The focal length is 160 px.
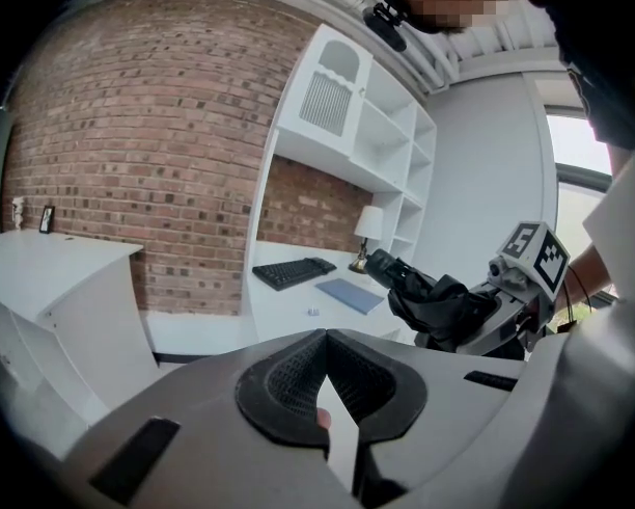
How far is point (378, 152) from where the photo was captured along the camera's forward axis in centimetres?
88.7

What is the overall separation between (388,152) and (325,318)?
1011mm

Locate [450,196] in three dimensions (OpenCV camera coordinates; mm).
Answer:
(1021, -440, 939)

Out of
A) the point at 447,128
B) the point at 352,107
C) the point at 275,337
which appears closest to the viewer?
the point at 275,337

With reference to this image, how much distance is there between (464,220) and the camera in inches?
33.88

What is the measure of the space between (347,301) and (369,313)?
7.8cm

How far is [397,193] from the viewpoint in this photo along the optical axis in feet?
2.617

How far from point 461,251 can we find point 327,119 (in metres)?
1.172

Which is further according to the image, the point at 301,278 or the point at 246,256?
the point at 246,256

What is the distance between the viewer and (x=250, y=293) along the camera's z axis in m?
0.412

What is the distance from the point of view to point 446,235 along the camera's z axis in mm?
970

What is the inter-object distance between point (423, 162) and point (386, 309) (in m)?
1.031

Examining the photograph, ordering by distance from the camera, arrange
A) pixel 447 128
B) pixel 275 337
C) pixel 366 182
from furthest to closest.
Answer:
pixel 447 128, pixel 366 182, pixel 275 337

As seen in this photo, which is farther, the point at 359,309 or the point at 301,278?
the point at 301,278

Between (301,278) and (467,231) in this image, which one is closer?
(301,278)

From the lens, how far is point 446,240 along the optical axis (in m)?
0.971

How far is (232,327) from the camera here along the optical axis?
83.6 cm

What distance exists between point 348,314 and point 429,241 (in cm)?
108.3

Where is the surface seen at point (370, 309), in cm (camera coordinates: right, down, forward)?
(16.0, 16.5, 44.6)

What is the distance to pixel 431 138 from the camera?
2.675 ft

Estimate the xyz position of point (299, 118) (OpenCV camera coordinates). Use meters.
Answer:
(-0.065, -0.459, 0.431)

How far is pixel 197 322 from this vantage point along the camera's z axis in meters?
0.739

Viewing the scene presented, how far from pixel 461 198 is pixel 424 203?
0.354 meters
